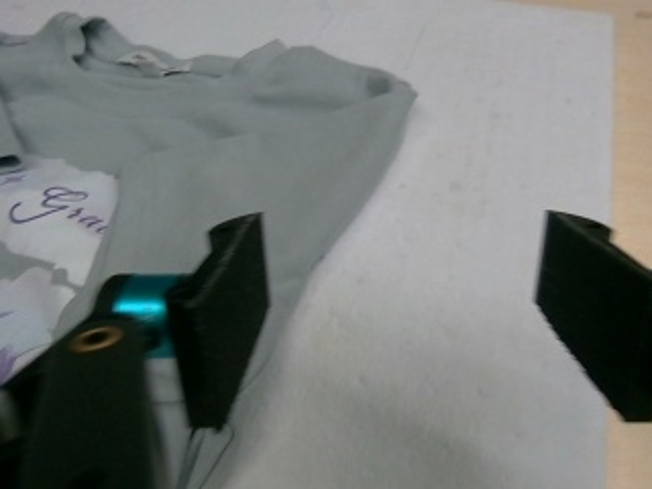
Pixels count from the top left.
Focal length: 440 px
Locate the white felt mat with one point. -> [479, 204]
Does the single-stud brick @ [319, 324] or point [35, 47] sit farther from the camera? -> single-stud brick not visible
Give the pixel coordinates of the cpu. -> not in this picture
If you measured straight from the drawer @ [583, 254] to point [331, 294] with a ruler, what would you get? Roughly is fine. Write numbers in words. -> can't see any drawer
